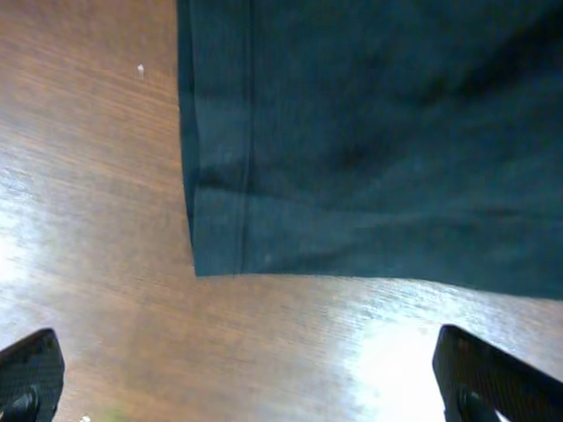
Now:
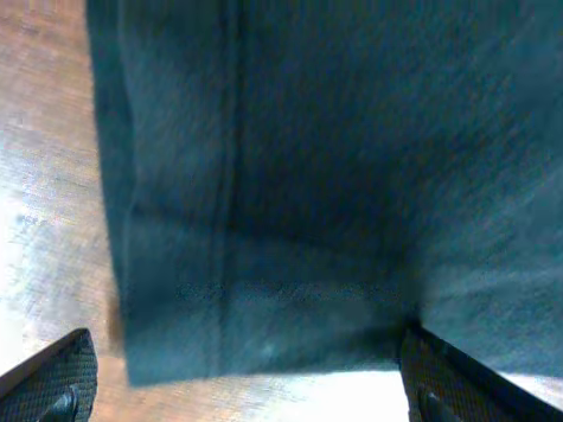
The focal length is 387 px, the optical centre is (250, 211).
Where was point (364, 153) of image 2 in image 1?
[317, 153]
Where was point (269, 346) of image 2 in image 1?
[268, 257]
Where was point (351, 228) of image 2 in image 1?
[312, 193]
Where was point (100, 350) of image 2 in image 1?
[176, 261]
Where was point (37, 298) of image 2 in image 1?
[144, 230]
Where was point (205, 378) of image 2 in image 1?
[234, 278]
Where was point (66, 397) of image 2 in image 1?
on the gripper
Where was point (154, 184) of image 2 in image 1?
[208, 169]
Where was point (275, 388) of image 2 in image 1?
[274, 286]
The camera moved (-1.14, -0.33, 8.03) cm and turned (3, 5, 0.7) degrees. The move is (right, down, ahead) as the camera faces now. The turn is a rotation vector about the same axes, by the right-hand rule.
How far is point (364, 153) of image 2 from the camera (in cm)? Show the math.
Same point in image 1: (317, 153)
Lens distortion: small
Without the rotation = (317, 153) rotated by (-3, -5, -0.7) degrees = (282, 174)
Parallax in x = 282 - 364 = -82 px
Pixels from centre = 282 - 250 = 32 px
Depth = (focal length * move right - pixels from centre * move ahead) / parallax = (387 * (-1.14) - 32 * 8.03) / (-82) = (-441.18 - 256.96) / (-82) = -698.14 / (-82) = 8.5 cm
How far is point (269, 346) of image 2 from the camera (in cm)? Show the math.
Same point in image 1: (268, 257)
Lens distortion: small
Without the rotation = (268, 257) rotated by (-3, -5, -0.7) degrees = (235, 278)
Parallax in y = 278 - 346 = -68 px
Pixels from centre = 278 - 211 = 67 px
Depth = (focal length * move down - pixels from centre * move ahead) / parallax = (387 * (-0.33) - 67 * 8.03) / (-68) = (-127.71 - 538.01) / (-68) = -665.72 / (-68) = 9.8 cm
